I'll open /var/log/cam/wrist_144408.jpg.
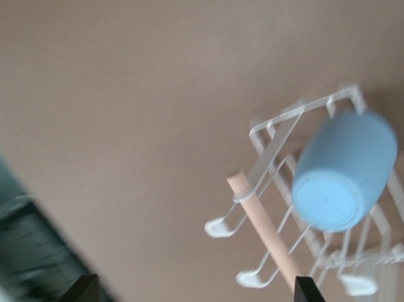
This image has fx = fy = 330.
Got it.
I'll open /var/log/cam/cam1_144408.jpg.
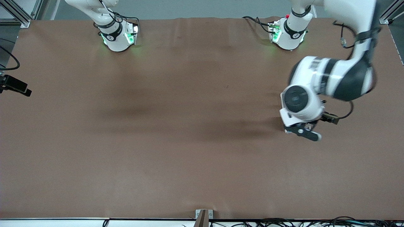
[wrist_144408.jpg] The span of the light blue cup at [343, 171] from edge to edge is 64 millimeters.
